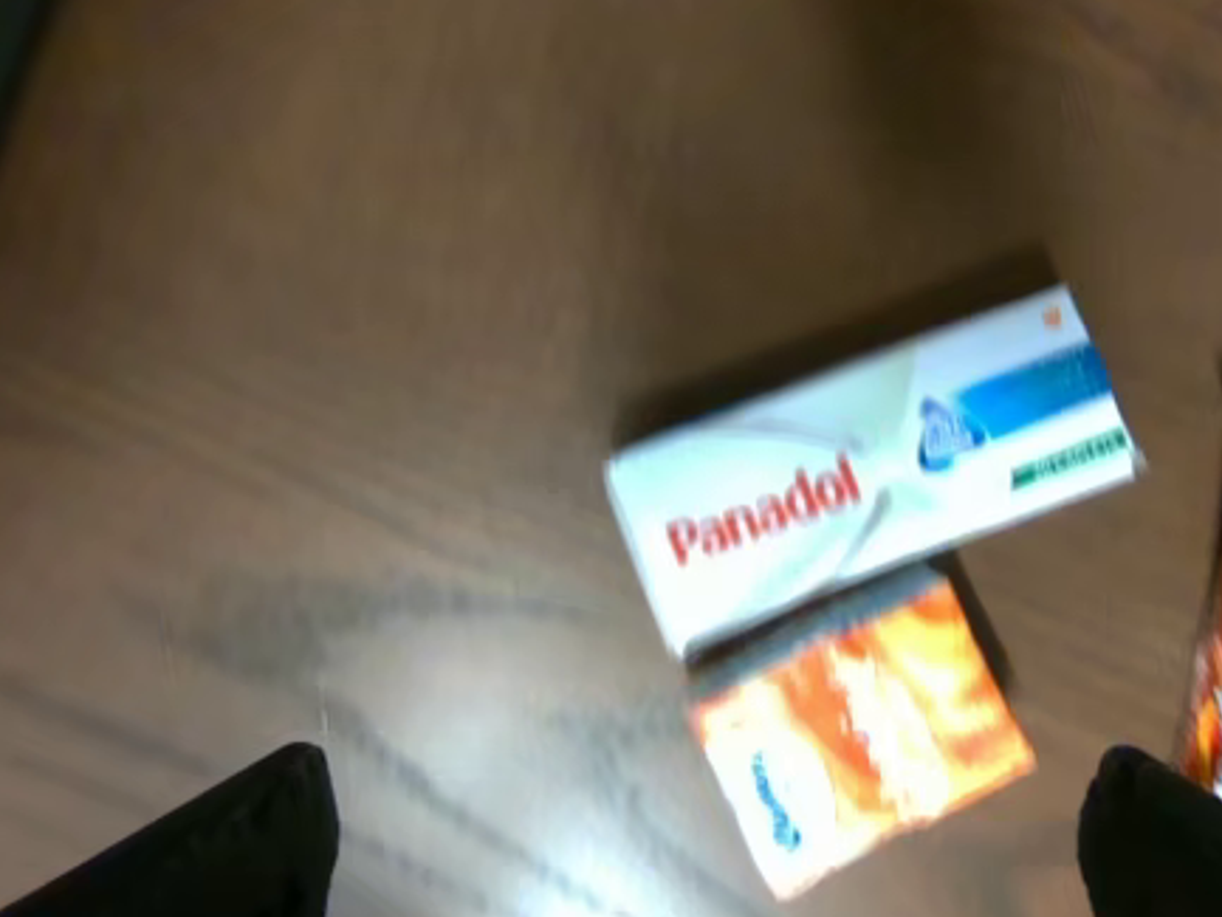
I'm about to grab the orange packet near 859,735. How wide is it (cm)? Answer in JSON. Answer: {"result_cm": 6.9}
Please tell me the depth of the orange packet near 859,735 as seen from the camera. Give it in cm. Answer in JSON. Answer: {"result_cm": 22.0}
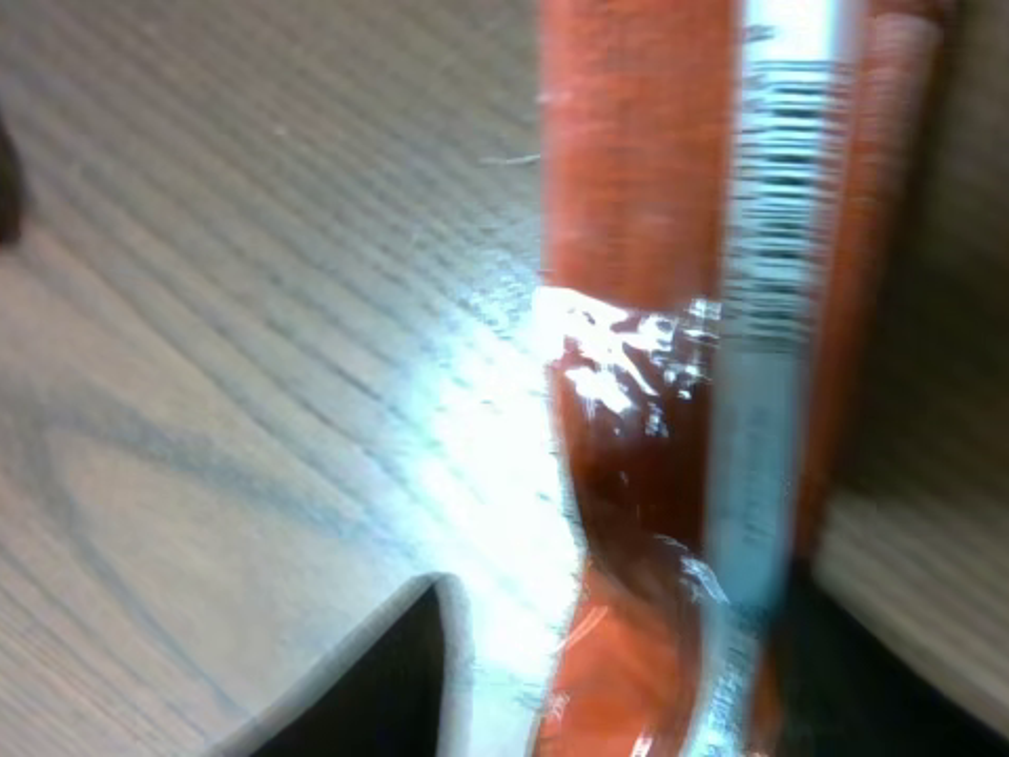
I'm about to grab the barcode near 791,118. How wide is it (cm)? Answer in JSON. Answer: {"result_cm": 1.1}
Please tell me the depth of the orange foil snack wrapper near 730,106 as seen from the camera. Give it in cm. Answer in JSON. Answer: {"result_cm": 7.6}
